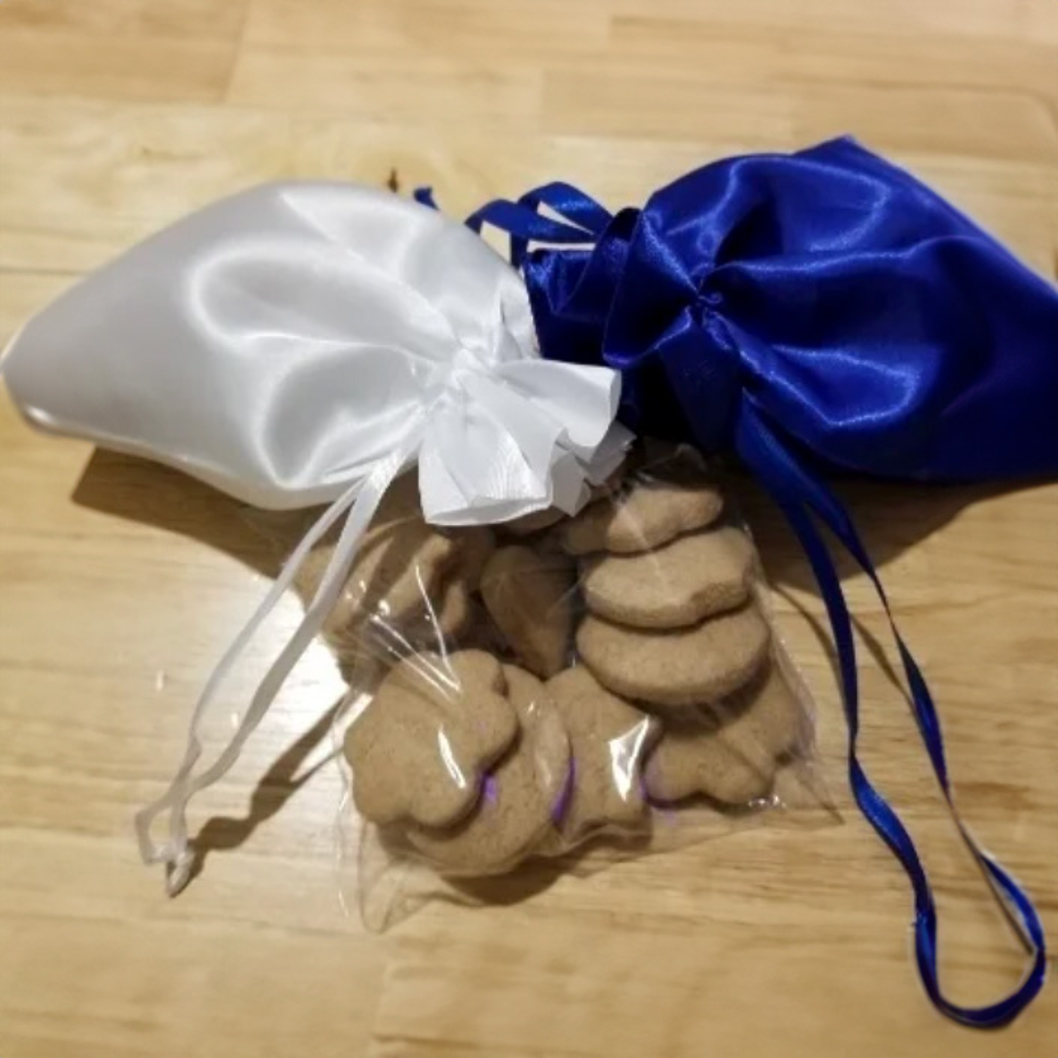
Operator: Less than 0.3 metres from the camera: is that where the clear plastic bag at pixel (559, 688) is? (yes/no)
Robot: no
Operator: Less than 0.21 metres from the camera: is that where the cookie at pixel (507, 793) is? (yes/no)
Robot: no
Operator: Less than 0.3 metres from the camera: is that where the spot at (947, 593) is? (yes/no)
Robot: no
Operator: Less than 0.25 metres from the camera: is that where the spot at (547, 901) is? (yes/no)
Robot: no
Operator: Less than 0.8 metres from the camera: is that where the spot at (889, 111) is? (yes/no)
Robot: yes
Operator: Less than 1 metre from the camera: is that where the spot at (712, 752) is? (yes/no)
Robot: yes
